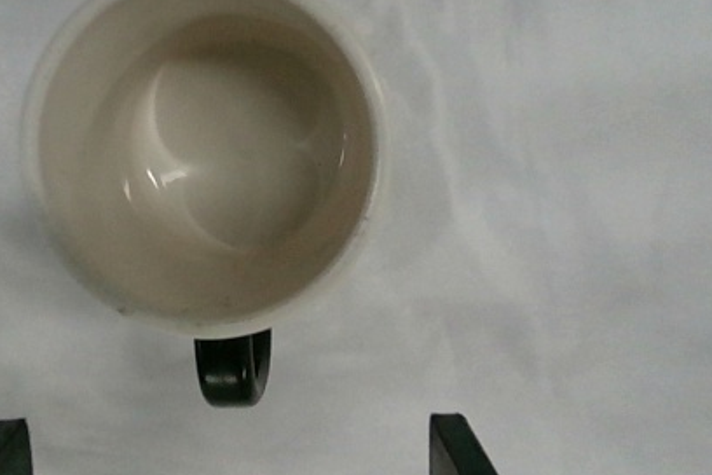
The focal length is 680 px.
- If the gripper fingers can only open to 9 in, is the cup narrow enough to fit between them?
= Yes.
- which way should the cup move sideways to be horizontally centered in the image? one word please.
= right
